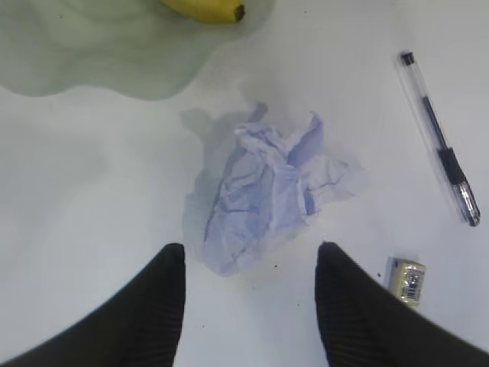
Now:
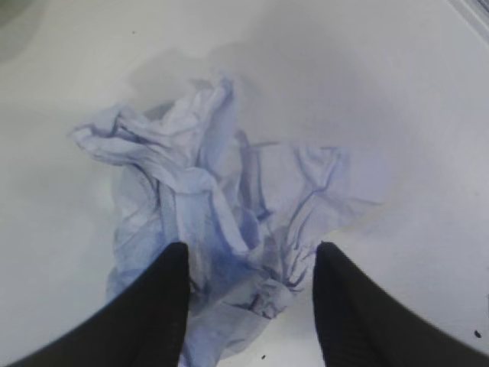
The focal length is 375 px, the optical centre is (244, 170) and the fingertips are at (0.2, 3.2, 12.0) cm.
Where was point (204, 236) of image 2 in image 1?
[285, 201]
